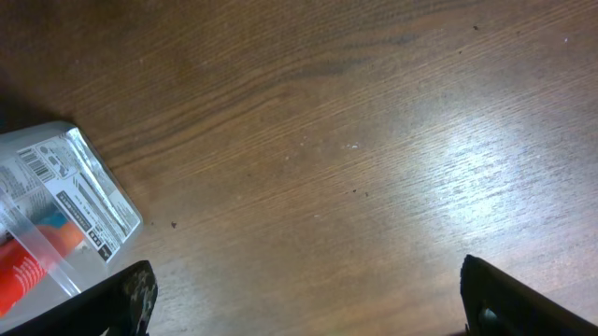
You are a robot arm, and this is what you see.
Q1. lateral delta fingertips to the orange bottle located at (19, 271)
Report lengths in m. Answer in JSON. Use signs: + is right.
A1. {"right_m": -0.152}

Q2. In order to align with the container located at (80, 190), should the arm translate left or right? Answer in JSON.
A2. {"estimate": "left"}

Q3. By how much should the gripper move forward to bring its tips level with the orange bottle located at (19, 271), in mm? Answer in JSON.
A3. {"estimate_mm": 53}

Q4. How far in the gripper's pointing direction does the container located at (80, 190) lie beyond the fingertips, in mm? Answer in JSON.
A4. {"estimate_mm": 110}

